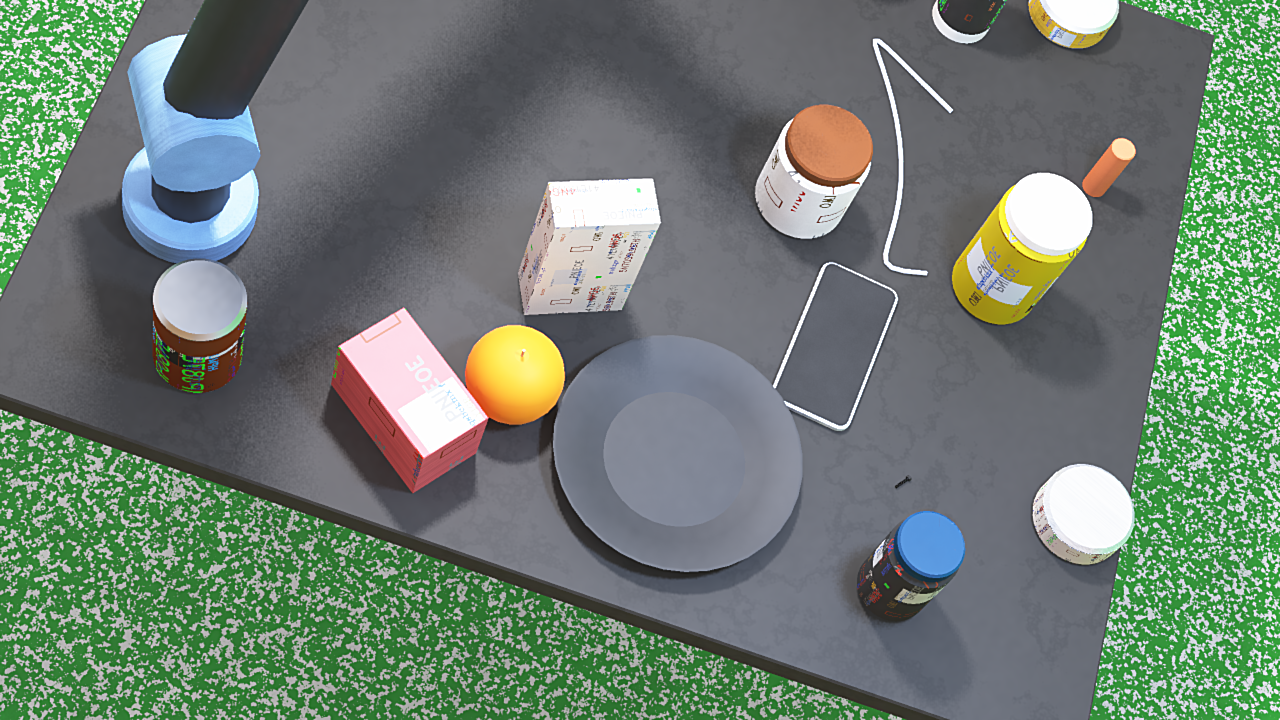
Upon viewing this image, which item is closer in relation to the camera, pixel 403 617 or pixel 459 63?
pixel 459 63

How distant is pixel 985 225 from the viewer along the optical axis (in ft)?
6.30

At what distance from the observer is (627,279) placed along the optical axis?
1.86 m

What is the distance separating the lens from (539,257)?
1815 millimetres

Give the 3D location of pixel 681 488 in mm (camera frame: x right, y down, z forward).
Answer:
(36, 111, 1847)

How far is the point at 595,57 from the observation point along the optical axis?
2.02 meters

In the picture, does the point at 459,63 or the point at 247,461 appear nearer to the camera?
the point at 247,461

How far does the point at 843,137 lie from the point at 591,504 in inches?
15.81

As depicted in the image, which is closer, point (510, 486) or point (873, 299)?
point (510, 486)

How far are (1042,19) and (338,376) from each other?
811mm

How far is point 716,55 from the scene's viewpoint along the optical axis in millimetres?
2052

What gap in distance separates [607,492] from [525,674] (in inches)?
31.23

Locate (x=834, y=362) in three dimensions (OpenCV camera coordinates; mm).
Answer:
(175, 2, 1927)

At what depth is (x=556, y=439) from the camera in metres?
1.82

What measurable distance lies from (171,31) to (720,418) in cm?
60.7

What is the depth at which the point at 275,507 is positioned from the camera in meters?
2.59

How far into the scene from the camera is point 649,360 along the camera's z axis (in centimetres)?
188.2
